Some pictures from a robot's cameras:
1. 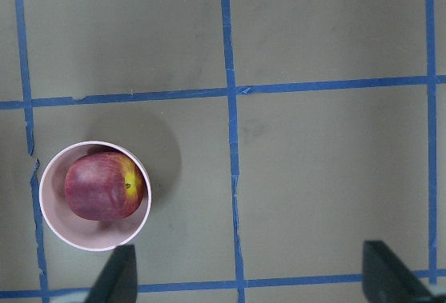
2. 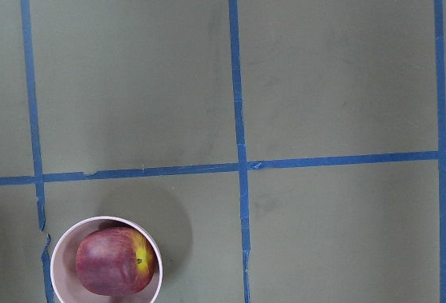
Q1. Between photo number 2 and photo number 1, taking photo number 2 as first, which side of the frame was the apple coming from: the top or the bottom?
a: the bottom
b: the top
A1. a: the bottom

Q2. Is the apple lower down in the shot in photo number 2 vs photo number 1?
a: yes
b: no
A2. a: yes

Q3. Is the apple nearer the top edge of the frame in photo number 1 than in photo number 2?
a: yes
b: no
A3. a: yes

